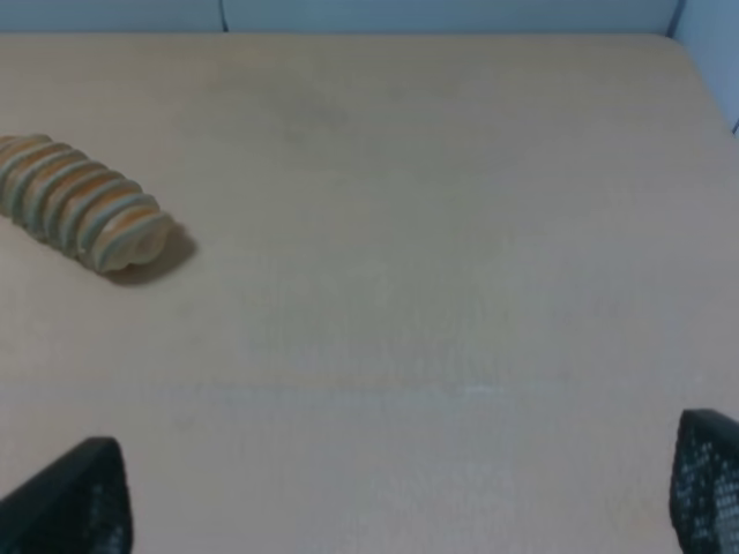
Question: For my depth test, please say which of point 699,130 and point 157,416 is the farther object. Answer in a sentence.
Answer: Between point 699,130 and point 157,416, the object deeper in the scene is point 699,130.

Question: Compute the depth difference, the bread roll seen at 82,212 minus point 580,491. [cm] A rough figure will do. Answer in a sentence.
Answer: The range offset of the bread roll seen at 82,212 beyond point 580,491 is 7 centimetres.

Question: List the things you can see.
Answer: ridged striped object, pale surface, blue panels, two dark gripper fingers

Question: How far is point 624,322 from where the picture was taken in cm? A rough figure will do. Tell me briefly.
Answer: Point 624,322 appears at a camera distance of 42 centimetres.

Question: what is distance of point 719,311 to the camera
[cm] A rough figure will do. Tell me briefly.
Answer: By my estimate, point 719,311 is 42 centimetres from the camera.

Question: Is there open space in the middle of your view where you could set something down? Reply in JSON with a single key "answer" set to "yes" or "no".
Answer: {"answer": "yes"}

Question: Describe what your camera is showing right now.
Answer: A ridged, orange and grey striped object lies at the left of a mostly bare, pale surface with blue panels behind it, and two dark gripper fingers show in the bottom corners.

